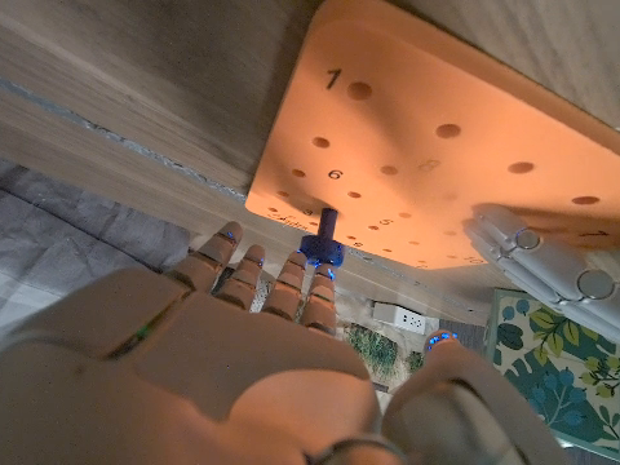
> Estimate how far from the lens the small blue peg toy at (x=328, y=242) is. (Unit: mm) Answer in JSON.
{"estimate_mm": 138}
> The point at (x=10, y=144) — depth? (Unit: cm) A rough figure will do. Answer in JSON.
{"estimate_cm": 18}
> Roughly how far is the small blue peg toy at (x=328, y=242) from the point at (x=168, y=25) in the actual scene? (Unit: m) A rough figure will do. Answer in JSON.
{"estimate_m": 0.09}
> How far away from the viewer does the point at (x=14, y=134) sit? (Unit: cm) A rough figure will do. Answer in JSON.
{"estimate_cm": 17}
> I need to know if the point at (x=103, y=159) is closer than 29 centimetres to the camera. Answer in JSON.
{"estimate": true}
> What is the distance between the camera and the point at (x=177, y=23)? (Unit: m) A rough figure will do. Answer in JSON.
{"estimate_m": 0.08}
